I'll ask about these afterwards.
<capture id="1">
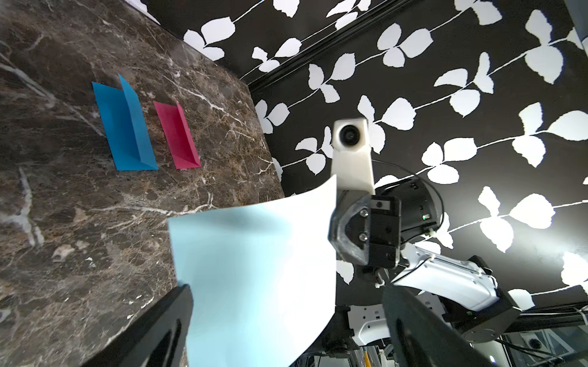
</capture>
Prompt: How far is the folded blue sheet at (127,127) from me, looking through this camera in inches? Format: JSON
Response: {"result_in": 11.8}

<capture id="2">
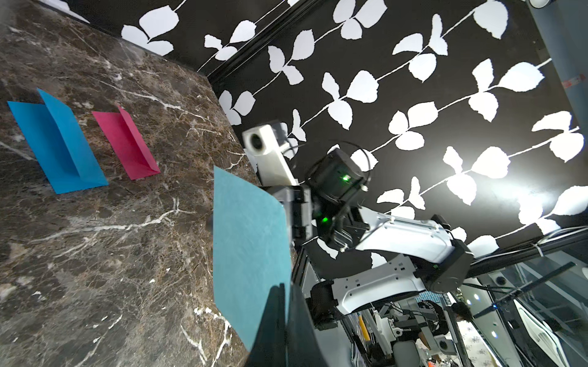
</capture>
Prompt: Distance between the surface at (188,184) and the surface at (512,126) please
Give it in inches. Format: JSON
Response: {"result_in": 36.9}

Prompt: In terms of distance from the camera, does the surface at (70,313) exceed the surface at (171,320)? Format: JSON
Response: {"result": false}

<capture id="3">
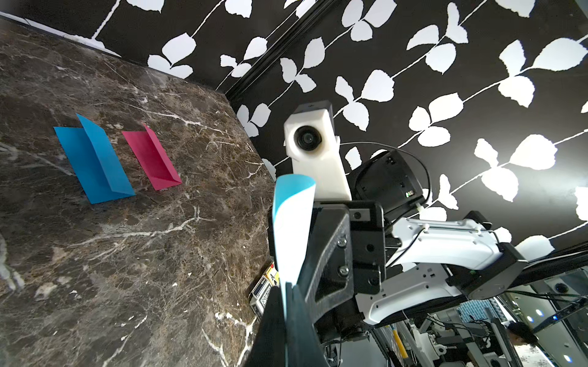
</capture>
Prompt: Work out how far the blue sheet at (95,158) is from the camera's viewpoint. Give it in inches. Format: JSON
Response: {"result_in": 12.3}

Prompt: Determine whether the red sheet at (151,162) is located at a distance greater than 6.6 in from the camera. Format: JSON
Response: {"result": true}

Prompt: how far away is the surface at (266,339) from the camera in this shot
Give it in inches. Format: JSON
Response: {"result_in": 2.6}

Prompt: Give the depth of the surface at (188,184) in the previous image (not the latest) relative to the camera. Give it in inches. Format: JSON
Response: {"result_in": 17.6}

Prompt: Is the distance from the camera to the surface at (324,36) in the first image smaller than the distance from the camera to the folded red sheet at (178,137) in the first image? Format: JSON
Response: {"result": false}

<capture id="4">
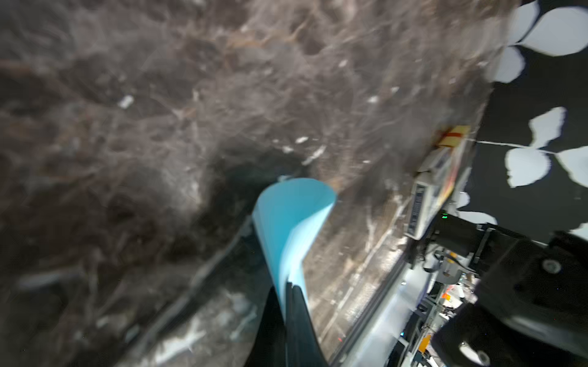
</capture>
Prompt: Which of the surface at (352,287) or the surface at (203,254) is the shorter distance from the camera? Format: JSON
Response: {"result": "surface at (203,254)"}

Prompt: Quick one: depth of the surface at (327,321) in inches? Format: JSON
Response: {"result_in": 7.6}

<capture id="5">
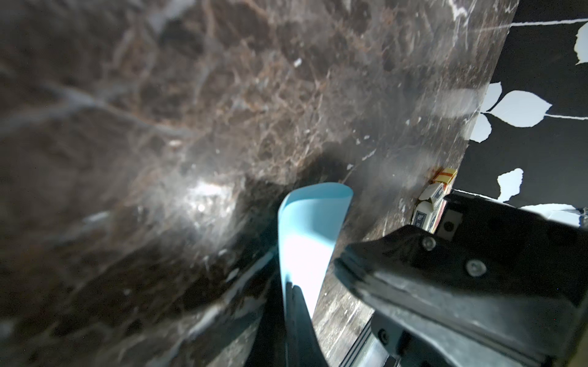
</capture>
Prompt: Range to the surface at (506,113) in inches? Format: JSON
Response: {"result_in": 20.1}

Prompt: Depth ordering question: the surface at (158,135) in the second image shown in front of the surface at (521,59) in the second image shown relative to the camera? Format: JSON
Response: {"result": true}

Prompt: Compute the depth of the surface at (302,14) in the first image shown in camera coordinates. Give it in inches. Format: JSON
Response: {"result_in": 23.8}

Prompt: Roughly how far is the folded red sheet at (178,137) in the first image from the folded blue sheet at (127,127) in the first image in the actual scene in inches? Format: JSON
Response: {"result_in": 3.5}

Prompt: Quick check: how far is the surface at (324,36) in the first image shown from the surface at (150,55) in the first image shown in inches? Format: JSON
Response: {"result_in": 22.7}

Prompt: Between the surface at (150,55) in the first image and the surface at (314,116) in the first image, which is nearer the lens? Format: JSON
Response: {"result": "surface at (150,55) in the first image"}

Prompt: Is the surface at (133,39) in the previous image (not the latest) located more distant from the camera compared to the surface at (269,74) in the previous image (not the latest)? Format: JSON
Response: {"result": false}

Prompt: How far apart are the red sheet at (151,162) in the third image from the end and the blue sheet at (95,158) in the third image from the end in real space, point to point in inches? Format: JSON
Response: {"result_in": 3.3}

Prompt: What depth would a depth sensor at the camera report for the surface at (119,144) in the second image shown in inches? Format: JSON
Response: {"result_in": 13.7}

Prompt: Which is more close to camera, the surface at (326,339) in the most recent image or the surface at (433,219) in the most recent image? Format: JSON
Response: {"result": "surface at (326,339) in the most recent image"}

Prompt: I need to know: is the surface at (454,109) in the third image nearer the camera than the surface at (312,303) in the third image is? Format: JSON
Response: {"result": false}

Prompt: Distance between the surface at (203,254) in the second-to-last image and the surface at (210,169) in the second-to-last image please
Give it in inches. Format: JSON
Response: {"result_in": 1.3}

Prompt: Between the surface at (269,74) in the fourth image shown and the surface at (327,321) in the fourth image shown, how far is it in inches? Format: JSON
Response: {"result_in": 8.1}

